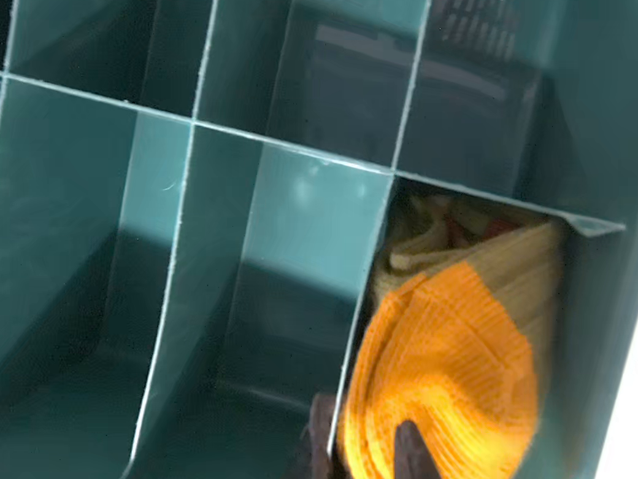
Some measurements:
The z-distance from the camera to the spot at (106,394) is 0.188 m.
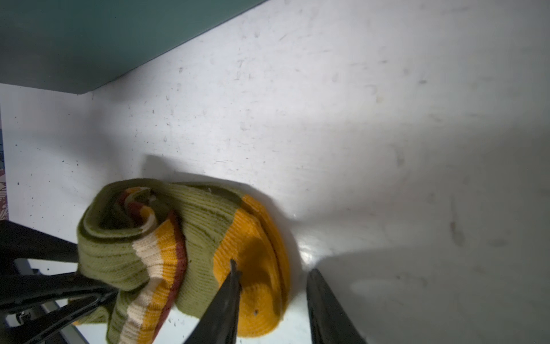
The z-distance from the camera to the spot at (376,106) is 0.075 m.
